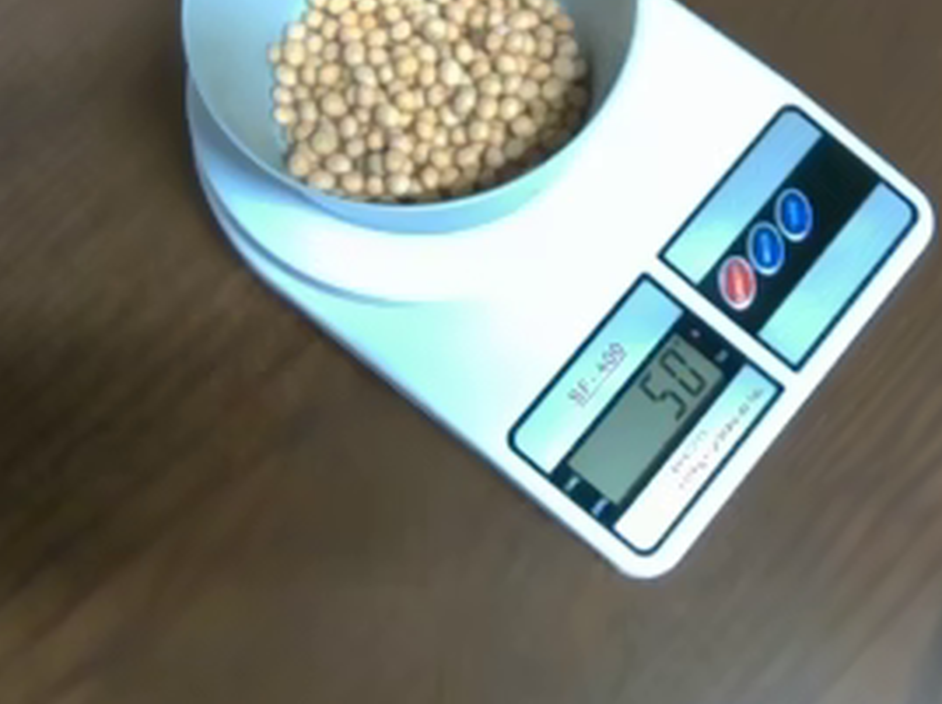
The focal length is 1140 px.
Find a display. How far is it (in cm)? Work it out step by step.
Position in the image: (667, 394)
Edge pixels: (592, 482), (703, 351)
Size in the image = √((703 − 592)² + (482 − 351)²) = 172 px
Actual size ≈ 5.2 cm
Distance = focal length × actual size ÷ size in the image = 1140 × 5.2 ÷ 172 = 34.5 cm
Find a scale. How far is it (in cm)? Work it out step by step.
Position in the image: (611, 330)
Edge pixels: (390, 379), (688, 12)
Size in the image = √((688 − 390)² + (379 − 12)²) = 473 px
Actual size ≈ 15.2 cm
Distance = focal length × actual size ÷ size in the image = 1140 × 15.2 ÷ 473 = 36.6 cm
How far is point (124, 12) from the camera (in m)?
0.390
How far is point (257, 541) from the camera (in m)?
0.349
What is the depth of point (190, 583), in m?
0.346
